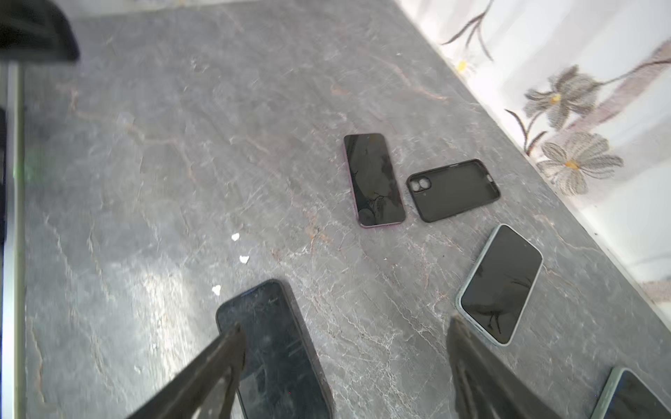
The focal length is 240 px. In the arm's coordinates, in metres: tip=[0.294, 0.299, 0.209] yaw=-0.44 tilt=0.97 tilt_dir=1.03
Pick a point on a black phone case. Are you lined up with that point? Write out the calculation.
Black phone case: at (432, 199)
Where the gripper would land if it went straight down: (314, 336)
Error right in the image ≈ 0.167 m
Error up in the image ≈ 0.171 m
Image right, in the arm's axes = (cos(yaw), sin(yaw)) = (cos(-0.44), sin(-0.44)) = (0.905, -0.426)
Image up, in the arm's axes = (-sin(yaw), cos(yaw)) = (0.426, 0.905)
Move = error right × image right + error up × image up = 0.167 × (0.905, -0.426) + 0.171 × (0.426, 0.905) = (0.224, 0.084) m
Goal = tip + move = (0.294, 0.299) + (0.224, 0.084) = (0.518, 0.383) m
Length of the move = √(0.224² + 0.084²) = 0.239 m
Lined up (within 0.02 m)? 0.239 ≥ 0.02, so no
